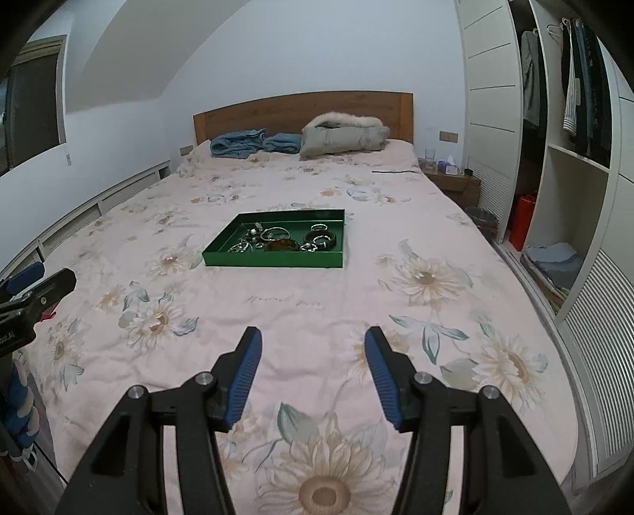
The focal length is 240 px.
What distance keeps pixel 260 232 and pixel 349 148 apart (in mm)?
1000

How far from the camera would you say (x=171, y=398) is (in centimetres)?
6.4

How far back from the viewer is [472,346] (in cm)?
26.8

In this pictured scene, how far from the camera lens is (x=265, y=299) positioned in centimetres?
39.8

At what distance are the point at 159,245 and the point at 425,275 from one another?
684 millimetres

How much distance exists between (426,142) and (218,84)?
183.0 centimetres

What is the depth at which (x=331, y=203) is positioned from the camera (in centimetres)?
74.8

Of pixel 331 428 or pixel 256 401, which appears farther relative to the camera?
pixel 256 401

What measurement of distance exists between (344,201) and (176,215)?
2.047ft

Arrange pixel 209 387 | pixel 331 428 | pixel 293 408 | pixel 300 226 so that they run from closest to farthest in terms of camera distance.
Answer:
pixel 209 387
pixel 331 428
pixel 293 408
pixel 300 226

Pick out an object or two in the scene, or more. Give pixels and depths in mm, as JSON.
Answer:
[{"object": "jewelry", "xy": [283, 243], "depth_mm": 543}, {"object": "nightstand", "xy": [451, 178], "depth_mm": 1401}]

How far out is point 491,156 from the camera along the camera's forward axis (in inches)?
46.75

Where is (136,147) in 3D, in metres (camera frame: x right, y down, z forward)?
(-1.614, -1.083, 1.577)

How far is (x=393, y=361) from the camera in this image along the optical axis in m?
0.09

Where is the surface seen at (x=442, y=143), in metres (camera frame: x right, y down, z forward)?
(1.039, -1.002, 1.594)

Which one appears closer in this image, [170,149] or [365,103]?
[365,103]

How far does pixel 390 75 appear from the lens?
1.35 m

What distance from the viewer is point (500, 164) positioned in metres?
1.10
